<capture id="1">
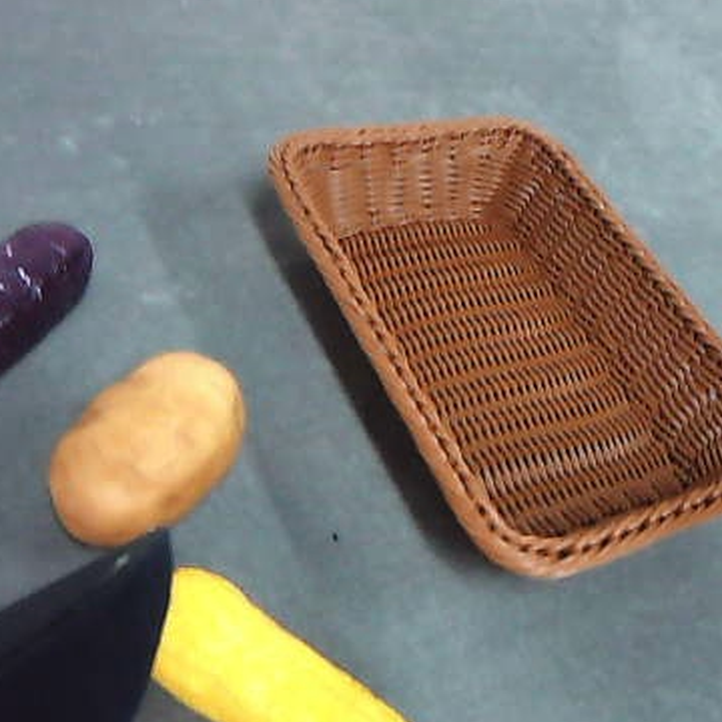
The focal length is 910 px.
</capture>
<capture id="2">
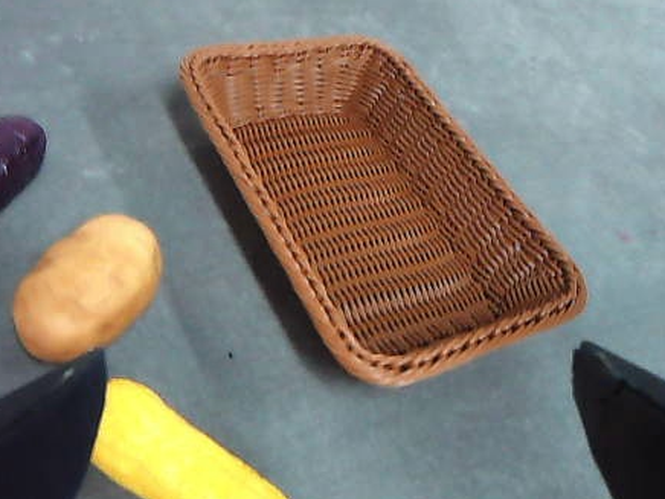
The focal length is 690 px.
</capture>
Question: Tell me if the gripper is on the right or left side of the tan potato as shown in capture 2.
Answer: Right

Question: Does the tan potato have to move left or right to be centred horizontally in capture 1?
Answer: Right

